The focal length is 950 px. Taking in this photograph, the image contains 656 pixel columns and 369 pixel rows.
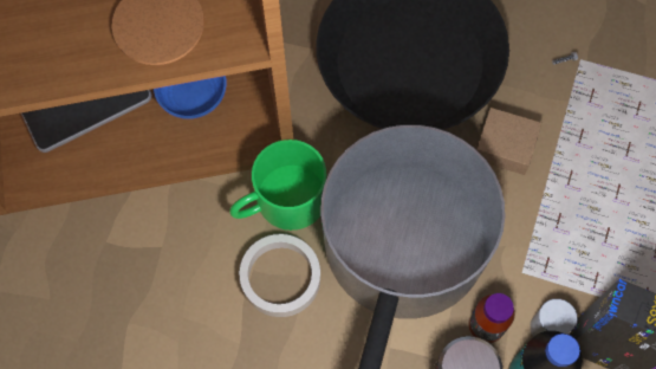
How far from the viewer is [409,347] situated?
1106mm

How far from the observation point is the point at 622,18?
1.258 metres

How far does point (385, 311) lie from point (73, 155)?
45.5 centimetres

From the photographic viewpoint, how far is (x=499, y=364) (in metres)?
0.977

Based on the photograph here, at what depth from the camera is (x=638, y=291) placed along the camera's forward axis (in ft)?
3.079

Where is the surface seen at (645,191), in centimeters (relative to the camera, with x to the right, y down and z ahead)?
(38.3, 0.8, 117.2)

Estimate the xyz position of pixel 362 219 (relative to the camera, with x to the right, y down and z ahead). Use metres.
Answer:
(0.041, 0.042, 1.158)

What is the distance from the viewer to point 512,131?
1167 millimetres

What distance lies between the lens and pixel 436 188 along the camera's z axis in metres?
1.172

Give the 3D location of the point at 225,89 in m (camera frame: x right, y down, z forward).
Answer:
(-0.129, -0.119, 1.184)

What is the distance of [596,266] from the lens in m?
1.139

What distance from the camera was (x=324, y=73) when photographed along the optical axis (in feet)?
3.893

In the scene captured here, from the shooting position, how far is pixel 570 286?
1.131m
